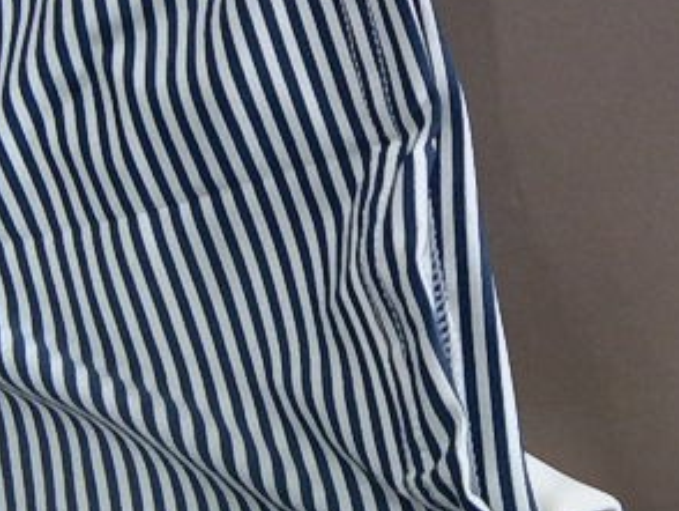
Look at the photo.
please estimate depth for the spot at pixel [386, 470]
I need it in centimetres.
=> 27.1 centimetres
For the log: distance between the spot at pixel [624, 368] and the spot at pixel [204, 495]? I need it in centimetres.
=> 11.6 centimetres
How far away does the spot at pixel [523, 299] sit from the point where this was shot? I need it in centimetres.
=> 28.1 centimetres
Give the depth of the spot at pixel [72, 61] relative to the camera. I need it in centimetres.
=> 29.7 centimetres
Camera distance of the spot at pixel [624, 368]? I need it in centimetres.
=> 27.5 centimetres
